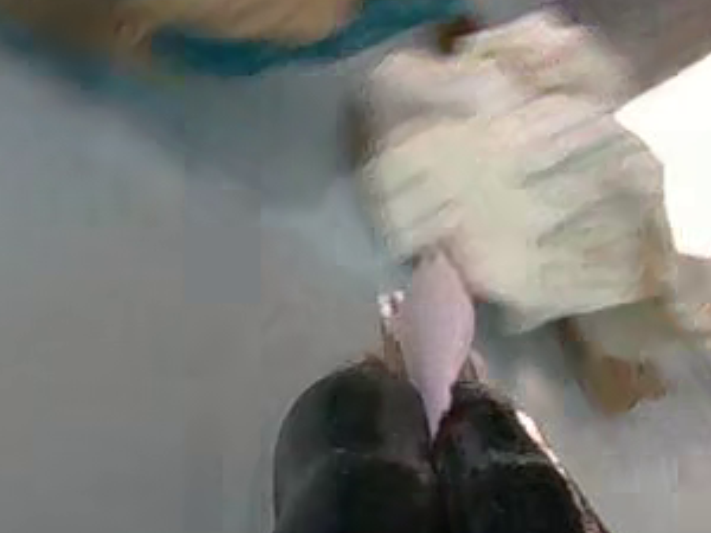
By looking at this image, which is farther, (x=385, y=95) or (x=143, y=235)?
(x=385, y=95)

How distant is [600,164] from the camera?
0.268m

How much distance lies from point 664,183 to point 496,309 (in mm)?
60

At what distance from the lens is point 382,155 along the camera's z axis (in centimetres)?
24.7

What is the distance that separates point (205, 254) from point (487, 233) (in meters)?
0.101

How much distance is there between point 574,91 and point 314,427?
206 mm

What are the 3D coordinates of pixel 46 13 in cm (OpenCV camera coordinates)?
(-5.0, -4.0, 15.7)

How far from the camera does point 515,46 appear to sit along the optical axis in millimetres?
281

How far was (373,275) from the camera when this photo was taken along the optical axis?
0.226m

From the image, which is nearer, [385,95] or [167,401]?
[167,401]

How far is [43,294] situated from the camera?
0.130 metres

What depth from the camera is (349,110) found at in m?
0.259

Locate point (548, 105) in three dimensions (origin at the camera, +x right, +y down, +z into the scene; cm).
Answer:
(5.2, -4.3, 26.7)

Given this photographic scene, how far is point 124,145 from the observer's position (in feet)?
0.542

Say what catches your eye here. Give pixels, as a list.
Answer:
- pale scrap [432, 330]

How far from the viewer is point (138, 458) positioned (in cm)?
12.6

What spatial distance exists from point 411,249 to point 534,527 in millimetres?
184
